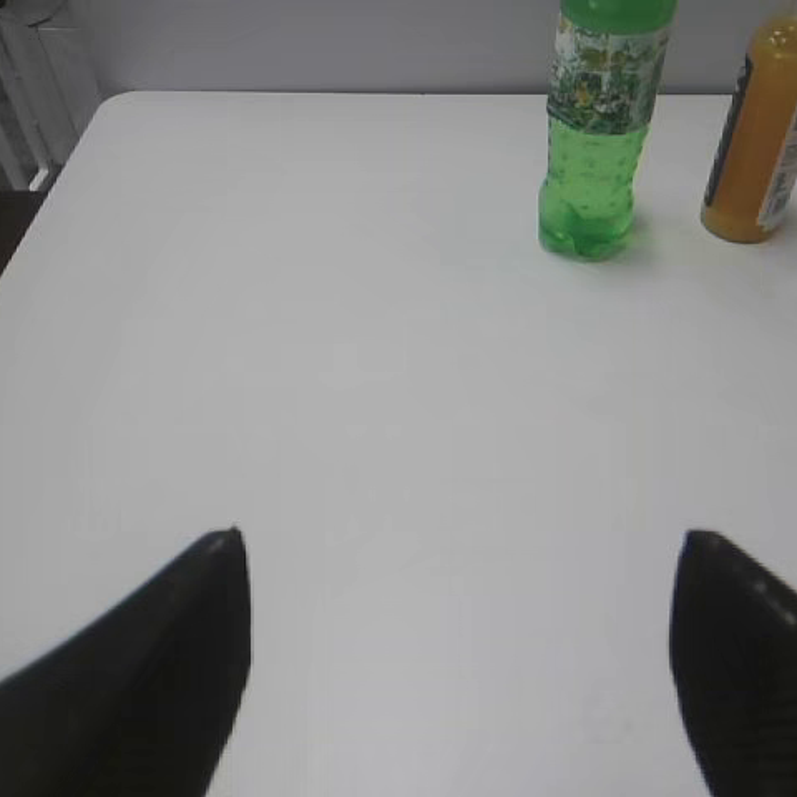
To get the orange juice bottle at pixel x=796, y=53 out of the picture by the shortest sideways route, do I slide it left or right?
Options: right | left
right
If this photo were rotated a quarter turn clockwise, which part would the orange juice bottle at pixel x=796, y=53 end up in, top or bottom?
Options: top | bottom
bottom
